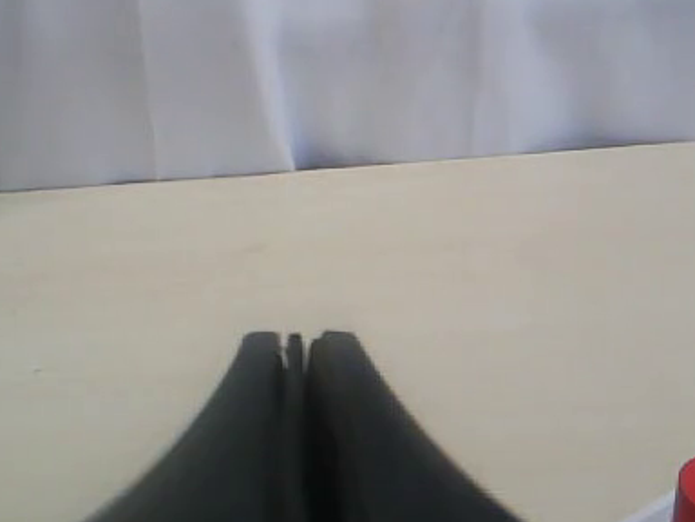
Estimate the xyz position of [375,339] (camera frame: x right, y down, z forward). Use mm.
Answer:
(16, 44, 503)

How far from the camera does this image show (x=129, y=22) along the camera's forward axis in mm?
628

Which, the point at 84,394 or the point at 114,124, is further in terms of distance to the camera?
the point at 114,124

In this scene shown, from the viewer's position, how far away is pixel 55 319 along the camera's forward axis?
0.54 meters

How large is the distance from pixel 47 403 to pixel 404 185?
1.017 feet

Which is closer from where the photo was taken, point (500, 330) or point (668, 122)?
point (500, 330)

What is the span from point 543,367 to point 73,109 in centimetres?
40.1

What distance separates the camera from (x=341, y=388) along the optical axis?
0.10m

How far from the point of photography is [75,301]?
55.8 cm

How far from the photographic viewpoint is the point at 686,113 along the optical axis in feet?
2.30

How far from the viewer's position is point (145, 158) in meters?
0.69

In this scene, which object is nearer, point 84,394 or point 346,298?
point 84,394

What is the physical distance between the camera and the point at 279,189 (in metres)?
0.67

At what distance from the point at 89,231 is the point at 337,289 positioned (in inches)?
7.96

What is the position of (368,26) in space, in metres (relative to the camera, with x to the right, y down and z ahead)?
(0.016, -0.174, 0.651)

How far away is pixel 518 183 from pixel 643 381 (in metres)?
0.24

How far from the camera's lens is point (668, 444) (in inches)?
16.41

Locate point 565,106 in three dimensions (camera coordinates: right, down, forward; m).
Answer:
(0.169, -0.121, 0.695)

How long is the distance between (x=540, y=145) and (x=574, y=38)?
8.7cm

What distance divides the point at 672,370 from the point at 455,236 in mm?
178

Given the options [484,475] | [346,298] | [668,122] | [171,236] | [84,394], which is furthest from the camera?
[668,122]

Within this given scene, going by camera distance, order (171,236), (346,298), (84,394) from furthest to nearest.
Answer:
1. (171,236)
2. (346,298)
3. (84,394)

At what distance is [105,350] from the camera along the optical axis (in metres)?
0.51
